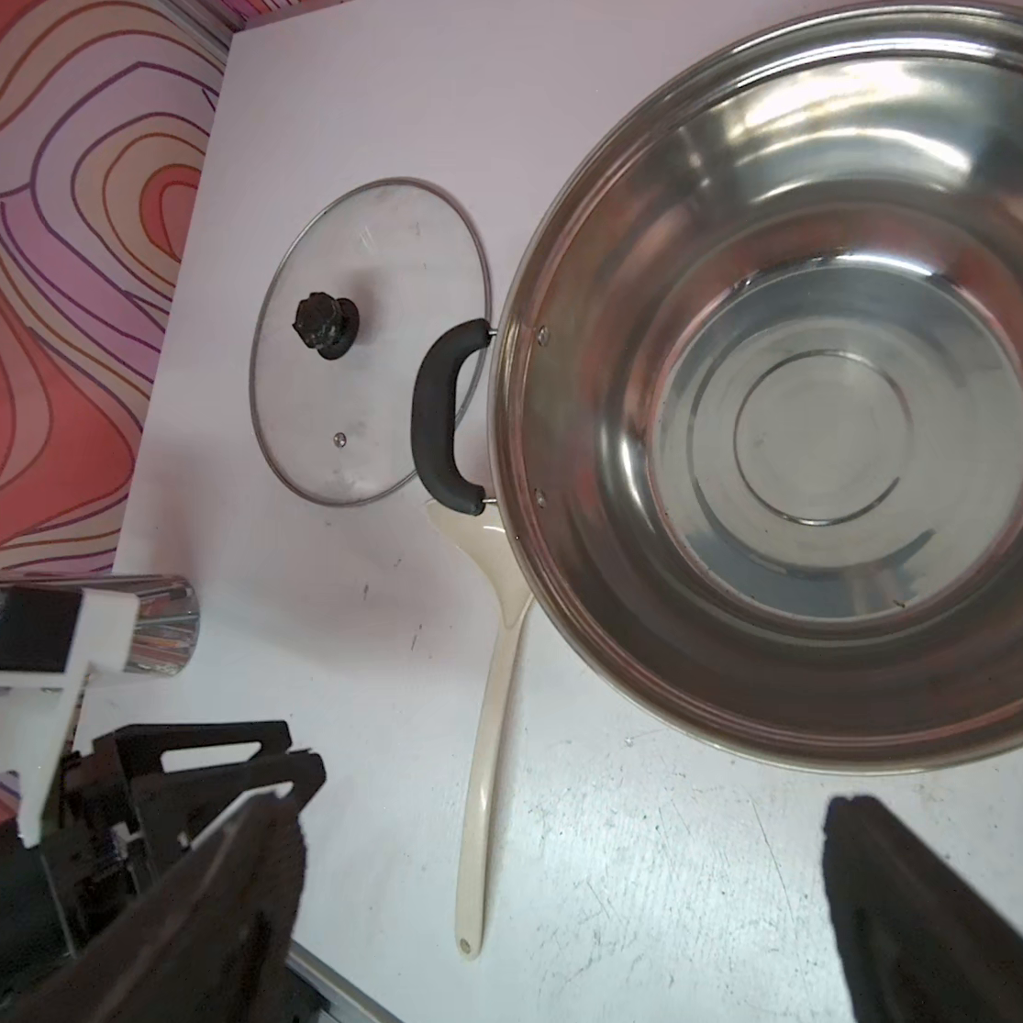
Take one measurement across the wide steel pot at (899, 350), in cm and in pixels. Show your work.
Real size ≈ 24.8 cm
Edges: (887, 769), (909, 4)
Size in pixels = √((909 - 887)² + (769 - 4)²) = 765 px
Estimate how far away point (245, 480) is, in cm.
53.5
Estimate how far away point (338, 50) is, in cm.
56.5
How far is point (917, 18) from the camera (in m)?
0.222
